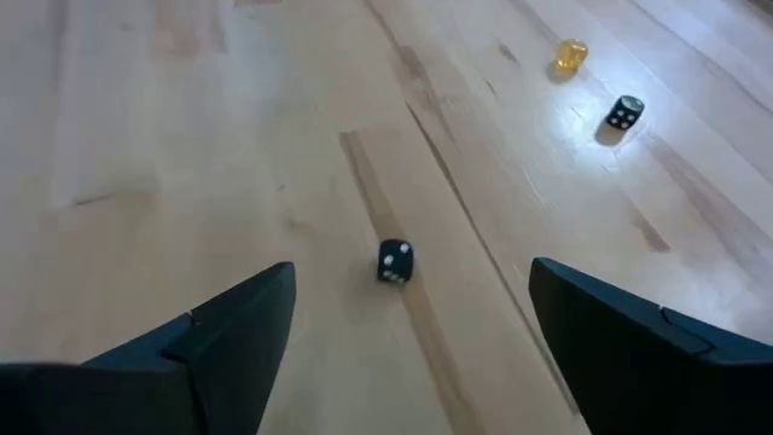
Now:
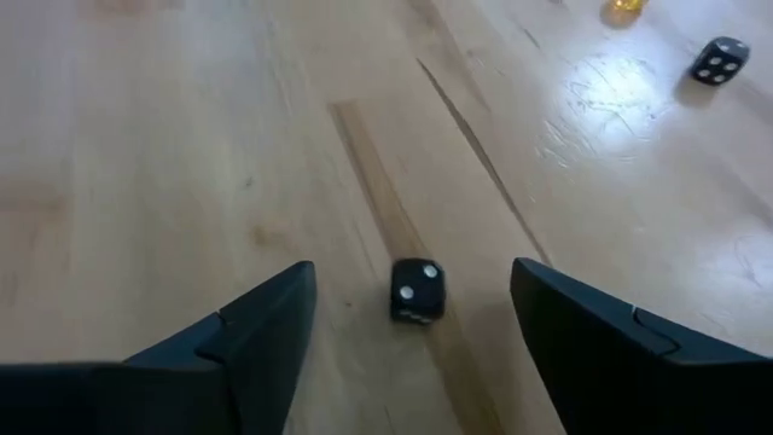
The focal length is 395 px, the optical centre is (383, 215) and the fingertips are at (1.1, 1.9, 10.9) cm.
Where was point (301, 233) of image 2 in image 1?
[319, 222]
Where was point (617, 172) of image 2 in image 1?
[545, 191]
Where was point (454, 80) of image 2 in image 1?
[431, 118]
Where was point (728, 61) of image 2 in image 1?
[629, 113]
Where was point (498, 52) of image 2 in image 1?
[466, 99]
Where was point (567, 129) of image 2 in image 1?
[510, 159]
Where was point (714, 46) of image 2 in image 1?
[620, 102]
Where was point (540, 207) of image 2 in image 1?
[487, 211]
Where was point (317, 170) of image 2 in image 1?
[329, 180]
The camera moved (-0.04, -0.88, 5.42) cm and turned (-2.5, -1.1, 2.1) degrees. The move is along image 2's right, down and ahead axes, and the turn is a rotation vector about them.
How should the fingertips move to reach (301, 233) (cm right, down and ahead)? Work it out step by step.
In image 1: (319, 222)
Lens distortion: small
With the camera's turn undone = (319, 222) rotated by (2.5, 1.1, -2.1) degrees = (327, 207)
Parallax in x = 327 − 301 = 26 px
Pixels from centre = 327 − 383 = -56 px
Depth = (focal length × move right − pixels from centre × move ahead) / parallax = (395 × (-0.04) − (-56) × 5.42) / 26 = (-15.8 − (-303.52)) / 26 = 287.72 / 26 = 11.1 cm
Right of the camera = (x − centre x) × depth / focal length = (301 − 383) × 11.1 / 395 = -2.3 cm
Down from the camera = (y − centre y) × depth / focal length = (233 − 215) × 11.1 / 395 = 0.5 cm
Offset = (right, down, depth) − fingertips = (-2.3, 0.5, 11.1) − (1.1, 1.9, 10.9) = (-3.4, -1.4, 0.2) cm
Would closing now pinch that exact spot? maybe
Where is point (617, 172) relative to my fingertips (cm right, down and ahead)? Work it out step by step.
In image 1: (545, 191)
Lens distortion: small
With the camera's turn undone = (545, 191) rotated by (2.5, 1.1, -2.1) degrees = (553, 167)
Parallax in x = 553 − 617 = -64 px
Pixels from centre = 553 − 383 = 170 px
Depth = (focal length × move right − pixels from centre × move ahead) / parallax = (395 × (-0.04) − 170 × 5.42) / (-64) = (-15.8 − 921.4) / (-64) = -937.2 / (-64) = 14.6 cm
Right of the camera ≈ 8.8 cm
Down from the camera ≈ -1.6 cm
Offset = (right, down, depth) − fingertips = (8.8, -1.6, 14.6) − (1.1, 1.9, 10.9) = (7.7, -3.5, 3.7) cm
Would closing now pinch that exact spot? no
